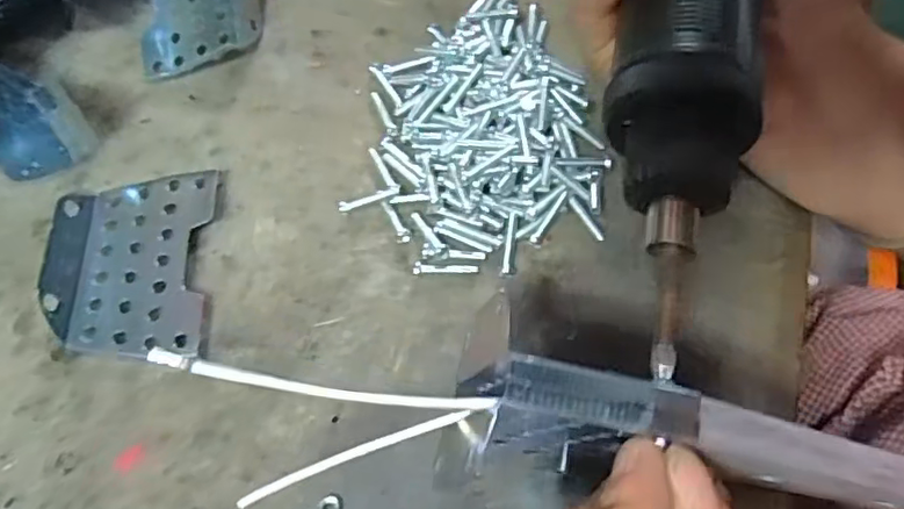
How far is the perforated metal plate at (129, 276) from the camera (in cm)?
24.2
